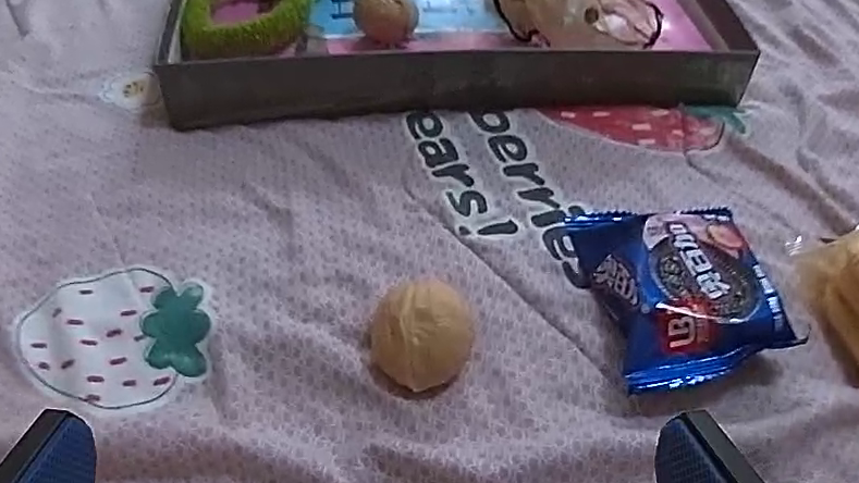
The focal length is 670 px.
In the horizontal range covered by the walnut at [422, 336] and the blue cookie packet at [689, 295], is the blue cookie packet at [689, 295] at the left or right end? Answer: right
A vertical line starts at the photo's centre and slides sideways. To cross the blue cookie packet at [689, 295] before reaching a side edge, which way should it slide, right or left? Answer: right
